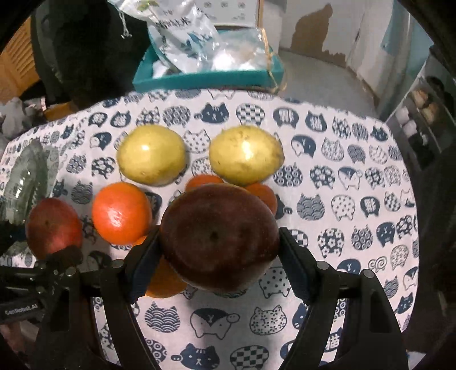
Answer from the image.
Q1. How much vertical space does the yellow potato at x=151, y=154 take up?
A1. ~5.3 centimeters

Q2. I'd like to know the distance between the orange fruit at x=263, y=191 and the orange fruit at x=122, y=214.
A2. ~13.7 centimeters

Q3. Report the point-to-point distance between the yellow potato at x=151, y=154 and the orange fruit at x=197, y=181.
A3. ~5.3 centimeters

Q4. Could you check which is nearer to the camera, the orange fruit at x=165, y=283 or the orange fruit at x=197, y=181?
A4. the orange fruit at x=165, y=283

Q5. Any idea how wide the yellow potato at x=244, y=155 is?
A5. ~7.5 centimeters

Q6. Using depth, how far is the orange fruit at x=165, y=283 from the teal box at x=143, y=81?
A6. ~38.7 centimeters

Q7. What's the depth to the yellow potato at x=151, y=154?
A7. ~16.3 centimeters

